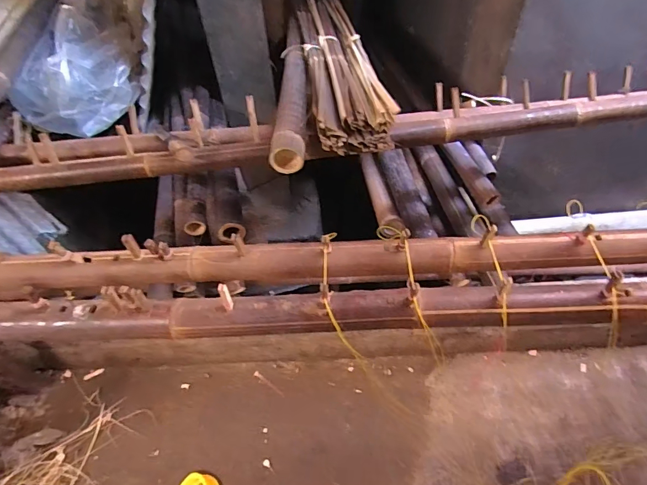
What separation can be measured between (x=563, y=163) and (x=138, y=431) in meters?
1.799

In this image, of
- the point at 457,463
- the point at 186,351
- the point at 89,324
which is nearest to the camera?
the point at 89,324

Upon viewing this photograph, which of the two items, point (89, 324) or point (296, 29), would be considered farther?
point (296, 29)

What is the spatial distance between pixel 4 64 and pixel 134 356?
3.435 ft

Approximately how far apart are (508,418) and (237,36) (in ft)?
5.294

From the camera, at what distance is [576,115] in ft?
3.295

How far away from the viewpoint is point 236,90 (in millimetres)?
1537

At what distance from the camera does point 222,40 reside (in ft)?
4.666

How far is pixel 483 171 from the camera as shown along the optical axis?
1.374 metres

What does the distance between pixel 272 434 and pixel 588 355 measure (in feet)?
3.989

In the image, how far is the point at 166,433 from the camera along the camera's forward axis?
1478 millimetres

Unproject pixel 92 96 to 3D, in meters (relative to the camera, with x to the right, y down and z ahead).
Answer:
(-0.729, -0.464, 1.343)

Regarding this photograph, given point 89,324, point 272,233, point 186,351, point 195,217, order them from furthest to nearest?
point 272,233 → point 186,351 → point 195,217 → point 89,324

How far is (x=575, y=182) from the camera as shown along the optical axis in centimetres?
148.5

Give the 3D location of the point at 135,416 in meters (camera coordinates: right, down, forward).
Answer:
(-0.655, 0.611, 1.505)

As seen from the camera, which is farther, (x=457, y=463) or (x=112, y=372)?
(x=112, y=372)

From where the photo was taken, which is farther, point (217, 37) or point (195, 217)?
point (217, 37)

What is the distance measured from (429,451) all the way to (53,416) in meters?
1.321

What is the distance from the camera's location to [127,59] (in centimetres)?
138.7

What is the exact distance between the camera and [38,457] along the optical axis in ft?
4.670

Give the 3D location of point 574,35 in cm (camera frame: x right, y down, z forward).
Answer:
(74.2, -61.2, 115.3)

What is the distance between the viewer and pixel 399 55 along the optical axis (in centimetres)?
182.7

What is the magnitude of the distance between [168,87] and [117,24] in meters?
0.258
